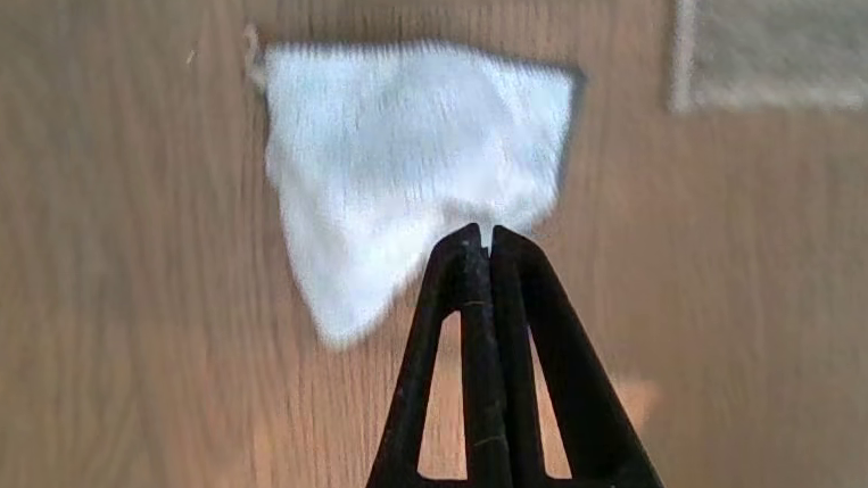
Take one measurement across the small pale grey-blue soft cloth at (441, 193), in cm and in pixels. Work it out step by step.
Physical size ≈ 14.3 cm
Endpoints: (276, 191), (556, 196)
Apparent size = √((556 - 276)² + (196 - 191)²) = 280 px
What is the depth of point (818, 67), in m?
0.366
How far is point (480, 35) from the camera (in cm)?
35.8
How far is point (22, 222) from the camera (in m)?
0.378
